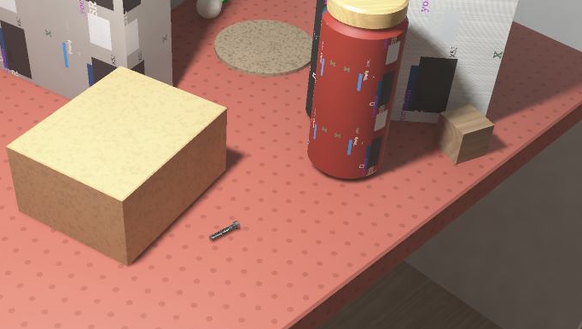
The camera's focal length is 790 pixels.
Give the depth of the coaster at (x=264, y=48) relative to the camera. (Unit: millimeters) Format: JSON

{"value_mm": 769}

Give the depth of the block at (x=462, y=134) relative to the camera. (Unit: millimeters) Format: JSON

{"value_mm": 638}

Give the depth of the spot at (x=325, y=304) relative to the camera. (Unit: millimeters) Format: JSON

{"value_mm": 541}

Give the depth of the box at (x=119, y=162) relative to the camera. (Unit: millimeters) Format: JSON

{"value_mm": 533}

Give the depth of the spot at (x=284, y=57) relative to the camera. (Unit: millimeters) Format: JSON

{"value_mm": 759}

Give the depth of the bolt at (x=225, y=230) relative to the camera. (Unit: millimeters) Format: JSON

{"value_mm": 572}

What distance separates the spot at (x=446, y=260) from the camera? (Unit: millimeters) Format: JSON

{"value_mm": 1495}

